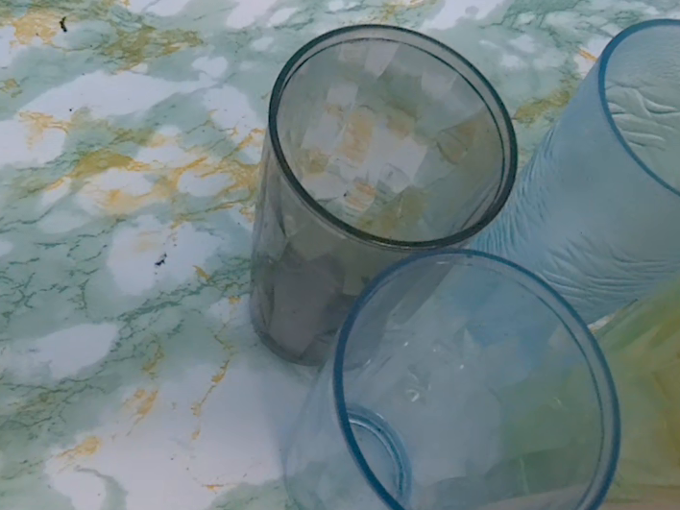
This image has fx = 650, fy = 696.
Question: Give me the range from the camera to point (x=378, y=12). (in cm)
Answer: In camera coordinates, point (x=378, y=12) has a depth of 44.6 cm.

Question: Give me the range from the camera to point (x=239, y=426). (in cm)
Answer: In camera coordinates, point (x=239, y=426) has a depth of 30.4 cm.

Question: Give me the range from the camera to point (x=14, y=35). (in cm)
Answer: In camera coordinates, point (x=14, y=35) has a depth of 36.6 cm.

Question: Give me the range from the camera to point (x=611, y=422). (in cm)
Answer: In camera coordinates, point (x=611, y=422) has a depth of 19.5 cm.

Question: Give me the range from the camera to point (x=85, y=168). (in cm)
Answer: In camera coordinates, point (x=85, y=168) has a depth of 34.1 cm.

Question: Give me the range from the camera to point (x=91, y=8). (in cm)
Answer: In camera coordinates, point (x=91, y=8) has a depth of 38.8 cm.

